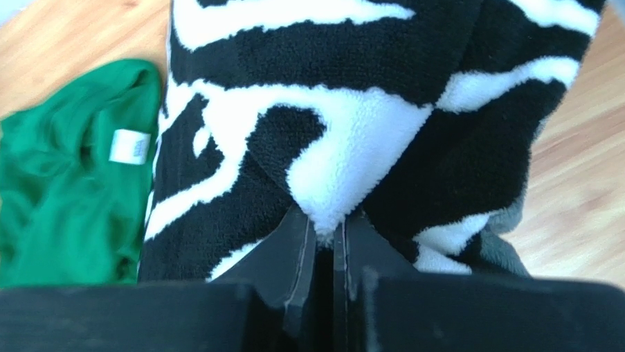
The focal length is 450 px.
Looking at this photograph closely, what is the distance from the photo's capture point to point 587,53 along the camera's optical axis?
36.2 cm

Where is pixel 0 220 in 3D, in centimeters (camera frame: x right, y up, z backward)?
(-35.6, -5.0, -51.8)

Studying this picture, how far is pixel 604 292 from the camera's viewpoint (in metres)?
0.033

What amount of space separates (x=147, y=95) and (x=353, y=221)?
16.71 inches

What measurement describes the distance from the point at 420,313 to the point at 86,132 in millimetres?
517

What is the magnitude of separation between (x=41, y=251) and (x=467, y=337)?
54.4cm

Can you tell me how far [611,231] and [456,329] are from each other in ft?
1.321

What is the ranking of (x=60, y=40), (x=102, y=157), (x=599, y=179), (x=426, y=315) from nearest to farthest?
1. (x=426, y=315)
2. (x=599, y=179)
3. (x=102, y=157)
4. (x=60, y=40)

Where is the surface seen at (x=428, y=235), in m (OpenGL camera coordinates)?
(0.035, -0.018, -0.134)

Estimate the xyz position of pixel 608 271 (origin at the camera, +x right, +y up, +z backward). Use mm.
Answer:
(241, -78, -359)

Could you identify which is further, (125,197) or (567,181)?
(125,197)

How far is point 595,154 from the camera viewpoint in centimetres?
36.1

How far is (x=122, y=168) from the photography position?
47.9 centimetres

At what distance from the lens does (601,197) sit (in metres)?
0.360

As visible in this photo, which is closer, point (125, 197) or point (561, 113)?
point (561, 113)

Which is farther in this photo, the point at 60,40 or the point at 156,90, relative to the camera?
the point at 60,40

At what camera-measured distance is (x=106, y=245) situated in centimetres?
46.3

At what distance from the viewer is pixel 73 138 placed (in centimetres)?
47.5

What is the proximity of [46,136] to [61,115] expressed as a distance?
0.029 metres

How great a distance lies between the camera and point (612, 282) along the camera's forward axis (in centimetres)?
35.8

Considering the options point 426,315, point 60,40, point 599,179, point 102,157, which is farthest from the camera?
point 60,40

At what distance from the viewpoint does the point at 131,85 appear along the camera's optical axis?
1.589 feet
